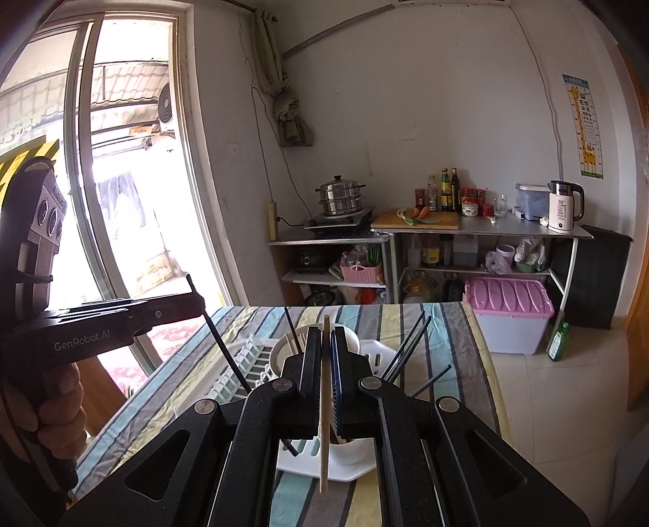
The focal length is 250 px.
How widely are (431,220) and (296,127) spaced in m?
1.07

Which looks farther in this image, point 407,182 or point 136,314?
point 407,182

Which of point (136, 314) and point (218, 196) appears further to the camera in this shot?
point (218, 196)

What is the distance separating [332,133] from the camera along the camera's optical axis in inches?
58.53

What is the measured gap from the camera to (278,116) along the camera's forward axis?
4.640ft

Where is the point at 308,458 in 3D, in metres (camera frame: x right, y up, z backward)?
(-0.019, -0.257, -0.275)

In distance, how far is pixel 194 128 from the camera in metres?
1.02

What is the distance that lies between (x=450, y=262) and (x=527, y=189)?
65.7cm

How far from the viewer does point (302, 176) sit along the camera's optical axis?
66.88 inches

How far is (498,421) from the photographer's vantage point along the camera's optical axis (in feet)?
0.82

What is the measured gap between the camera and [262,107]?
129.8 cm

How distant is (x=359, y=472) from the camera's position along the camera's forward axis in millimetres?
236

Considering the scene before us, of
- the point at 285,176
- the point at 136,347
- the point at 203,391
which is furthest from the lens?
the point at 285,176

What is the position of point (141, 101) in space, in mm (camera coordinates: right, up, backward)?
(-1988, 1876, -1697)

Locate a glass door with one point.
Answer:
[121,182]

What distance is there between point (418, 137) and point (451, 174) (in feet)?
0.98

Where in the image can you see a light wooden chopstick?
(324, 422)

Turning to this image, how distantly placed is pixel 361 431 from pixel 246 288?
4.539 ft

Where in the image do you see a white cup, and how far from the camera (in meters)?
[353, 450], 0.243 meters

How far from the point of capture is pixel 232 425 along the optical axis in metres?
0.06
